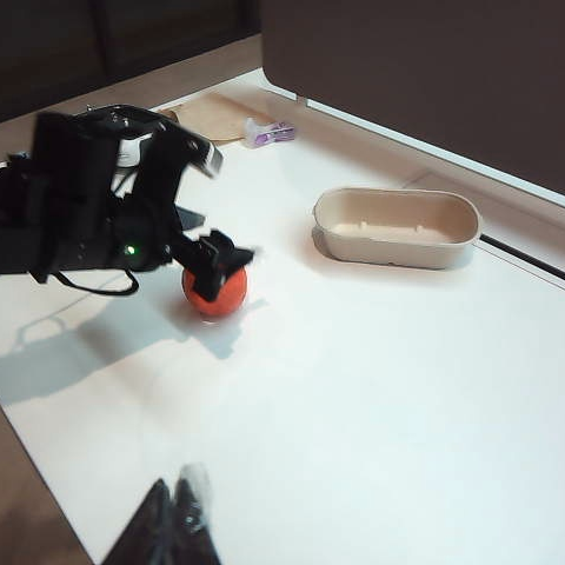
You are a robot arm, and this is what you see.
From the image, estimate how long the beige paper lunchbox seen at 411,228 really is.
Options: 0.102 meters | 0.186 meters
0.186 meters
